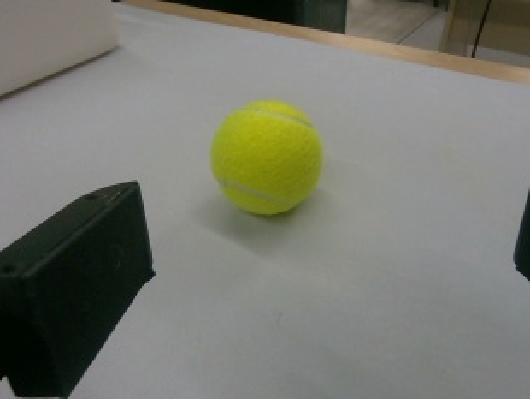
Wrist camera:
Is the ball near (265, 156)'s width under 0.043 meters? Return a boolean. False
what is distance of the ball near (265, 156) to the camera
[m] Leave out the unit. 0.196
